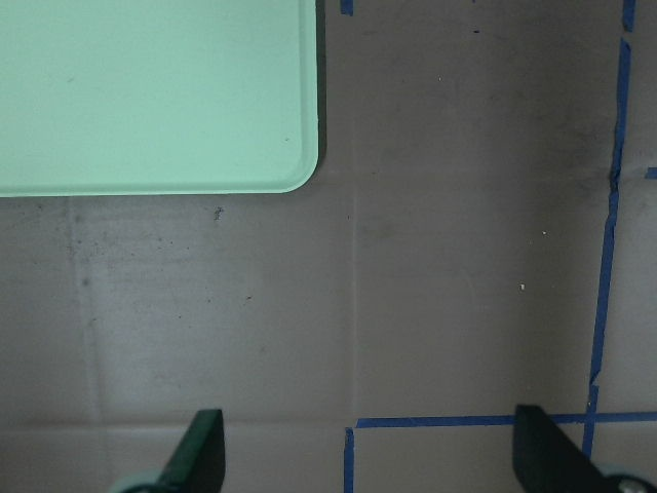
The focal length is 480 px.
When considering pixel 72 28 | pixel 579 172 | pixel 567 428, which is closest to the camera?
pixel 72 28

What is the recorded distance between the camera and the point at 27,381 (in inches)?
17.73

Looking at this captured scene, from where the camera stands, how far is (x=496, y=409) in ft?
1.529

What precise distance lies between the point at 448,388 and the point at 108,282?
33.4cm

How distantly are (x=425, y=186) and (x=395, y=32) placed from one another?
0.430ft

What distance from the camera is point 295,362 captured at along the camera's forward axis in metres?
0.452

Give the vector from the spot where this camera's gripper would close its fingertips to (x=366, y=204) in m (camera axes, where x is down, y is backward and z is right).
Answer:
(-0.096, -0.264, 0.021)

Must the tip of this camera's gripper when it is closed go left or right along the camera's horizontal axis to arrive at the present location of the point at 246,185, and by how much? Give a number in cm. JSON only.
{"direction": "left", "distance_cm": 8.5}

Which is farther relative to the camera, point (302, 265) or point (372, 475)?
point (372, 475)

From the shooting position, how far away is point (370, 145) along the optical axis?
0.414 m

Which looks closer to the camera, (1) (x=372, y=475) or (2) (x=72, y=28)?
(2) (x=72, y=28)

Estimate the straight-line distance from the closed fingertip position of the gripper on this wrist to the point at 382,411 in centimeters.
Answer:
32.2

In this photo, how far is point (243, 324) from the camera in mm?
444

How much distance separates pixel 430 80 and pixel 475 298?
0.199 metres

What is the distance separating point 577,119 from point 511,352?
8.64 inches

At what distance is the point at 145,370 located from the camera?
451 mm

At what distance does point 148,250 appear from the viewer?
0.428 metres

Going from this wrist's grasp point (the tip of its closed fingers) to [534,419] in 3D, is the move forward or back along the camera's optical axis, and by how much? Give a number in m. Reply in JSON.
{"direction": "back", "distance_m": 0.027}

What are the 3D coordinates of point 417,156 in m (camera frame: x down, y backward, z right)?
(-0.080, -0.416, 0.076)

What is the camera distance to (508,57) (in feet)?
1.316

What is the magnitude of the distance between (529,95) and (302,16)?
203mm

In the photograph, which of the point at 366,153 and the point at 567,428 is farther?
the point at 567,428

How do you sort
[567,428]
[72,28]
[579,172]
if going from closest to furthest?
[72,28] → [579,172] → [567,428]

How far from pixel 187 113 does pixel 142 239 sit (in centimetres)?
11.9

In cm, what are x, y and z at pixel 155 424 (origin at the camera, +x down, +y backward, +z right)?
(17.1, -46.2, -16.9)

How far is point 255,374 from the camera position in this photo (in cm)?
45.4

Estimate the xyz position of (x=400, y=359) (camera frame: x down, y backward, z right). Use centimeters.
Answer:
(10.7, -45.4, 6.8)
